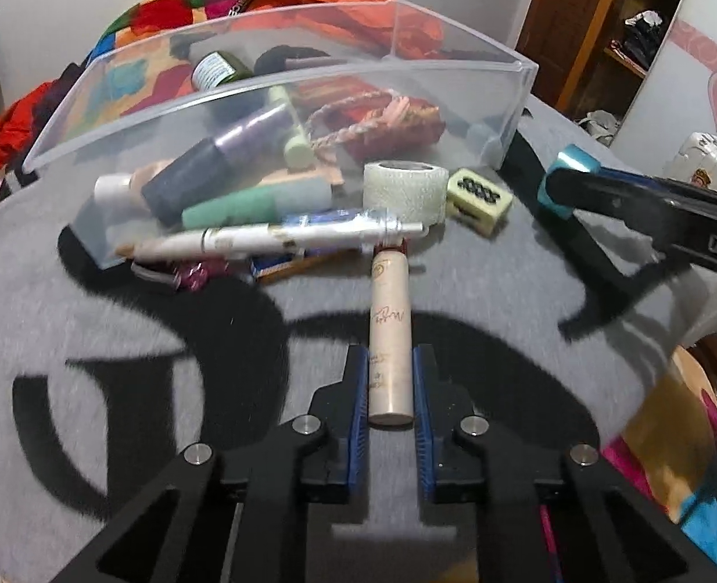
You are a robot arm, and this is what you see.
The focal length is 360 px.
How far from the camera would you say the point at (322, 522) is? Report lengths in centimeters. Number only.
9.7
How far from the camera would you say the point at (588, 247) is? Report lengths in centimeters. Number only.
17.7
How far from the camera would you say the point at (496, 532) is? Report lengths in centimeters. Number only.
4.8
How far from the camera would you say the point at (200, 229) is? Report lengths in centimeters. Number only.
14.7
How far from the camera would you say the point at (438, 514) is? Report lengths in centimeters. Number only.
9.9
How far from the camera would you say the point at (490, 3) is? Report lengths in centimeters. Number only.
160.9
